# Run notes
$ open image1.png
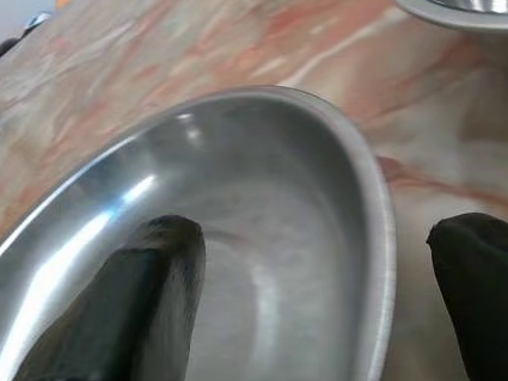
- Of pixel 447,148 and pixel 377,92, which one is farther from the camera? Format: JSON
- {"answer": "pixel 377,92"}
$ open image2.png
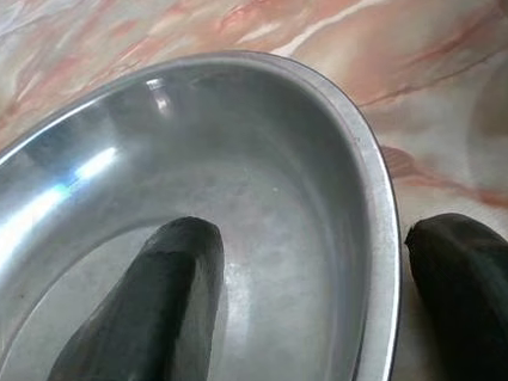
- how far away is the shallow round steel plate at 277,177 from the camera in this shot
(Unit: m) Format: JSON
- {"answer_m": 0.149}
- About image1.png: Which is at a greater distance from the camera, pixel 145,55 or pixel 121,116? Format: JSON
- {"answer": "pixel 145,55"}
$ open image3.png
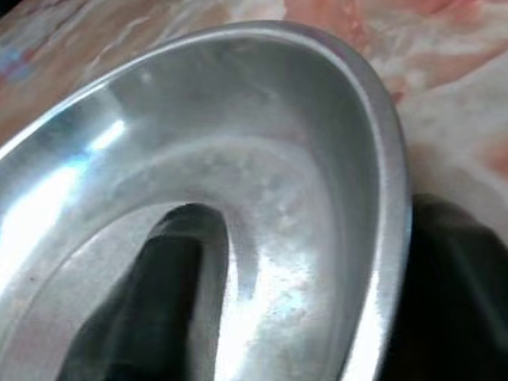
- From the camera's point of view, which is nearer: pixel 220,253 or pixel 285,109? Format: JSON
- {"answer": "pixel 220,253"}
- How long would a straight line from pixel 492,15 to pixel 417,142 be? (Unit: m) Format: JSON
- {"answer_m": 0.053}
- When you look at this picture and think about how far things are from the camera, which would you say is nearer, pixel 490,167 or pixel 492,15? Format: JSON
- {"answer": "pixel 490,167"}
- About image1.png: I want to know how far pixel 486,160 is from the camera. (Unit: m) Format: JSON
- {"answer_m": 0.129}
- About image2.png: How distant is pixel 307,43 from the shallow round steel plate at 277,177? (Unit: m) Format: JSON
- {"answer_m": 0.064}
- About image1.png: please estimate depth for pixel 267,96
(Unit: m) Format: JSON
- {"answer_m": 0.158}
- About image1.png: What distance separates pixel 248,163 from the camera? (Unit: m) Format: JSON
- {"answer_m": 0.174}
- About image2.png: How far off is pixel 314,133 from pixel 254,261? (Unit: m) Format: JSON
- {"answer_m": 0.040}
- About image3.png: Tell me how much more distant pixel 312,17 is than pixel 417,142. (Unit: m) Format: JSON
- {"answer_m": 0.077}
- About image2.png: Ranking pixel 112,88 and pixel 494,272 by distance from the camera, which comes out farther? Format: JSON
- {"answer": "pixel 112,88"}
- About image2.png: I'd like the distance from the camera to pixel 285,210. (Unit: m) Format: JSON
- {"answer_m": 0.141}
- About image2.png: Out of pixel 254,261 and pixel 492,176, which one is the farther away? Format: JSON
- {"answer": "pixel 254,261"}
